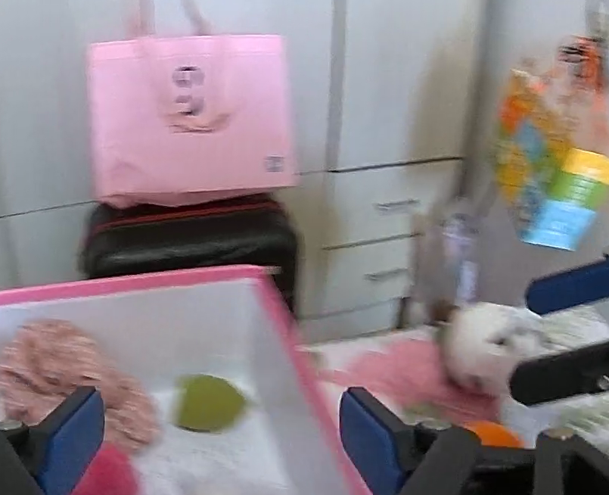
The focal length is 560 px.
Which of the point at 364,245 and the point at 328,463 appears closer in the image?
the point at 328,463

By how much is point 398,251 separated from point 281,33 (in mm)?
605

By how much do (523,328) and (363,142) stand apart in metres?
0.779

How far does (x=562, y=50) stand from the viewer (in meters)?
0.835

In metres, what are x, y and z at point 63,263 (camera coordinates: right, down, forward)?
(-0.457, 0.028, 1.007)

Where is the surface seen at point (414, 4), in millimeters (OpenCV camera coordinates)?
(226, -471, 1019)

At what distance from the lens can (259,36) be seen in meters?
0.867

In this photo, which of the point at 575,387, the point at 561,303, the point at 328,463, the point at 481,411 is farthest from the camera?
the point at 481,411

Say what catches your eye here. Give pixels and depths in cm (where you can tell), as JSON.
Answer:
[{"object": "pink floral cloth", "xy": [66, 378]}, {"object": "green sponge", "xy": [205, 402], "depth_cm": 38.7}, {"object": "red plush", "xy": [100, 480], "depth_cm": 28.9}, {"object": "pink tote", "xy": [191, 117], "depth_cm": 84.7}, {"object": "white plush", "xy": [486, 340], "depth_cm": 41.4}, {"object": "black suitcase", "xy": [191, 246], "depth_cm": 85.4}]

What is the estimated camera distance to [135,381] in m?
0.365

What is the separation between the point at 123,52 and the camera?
808 mm

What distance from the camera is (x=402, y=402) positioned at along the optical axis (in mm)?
430

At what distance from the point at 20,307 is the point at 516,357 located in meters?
0.356

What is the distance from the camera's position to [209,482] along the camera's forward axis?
1.130ft

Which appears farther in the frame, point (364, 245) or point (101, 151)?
point (364, 245)

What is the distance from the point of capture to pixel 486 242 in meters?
1.228

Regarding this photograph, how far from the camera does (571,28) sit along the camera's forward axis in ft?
2.900

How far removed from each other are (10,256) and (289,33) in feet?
2.158
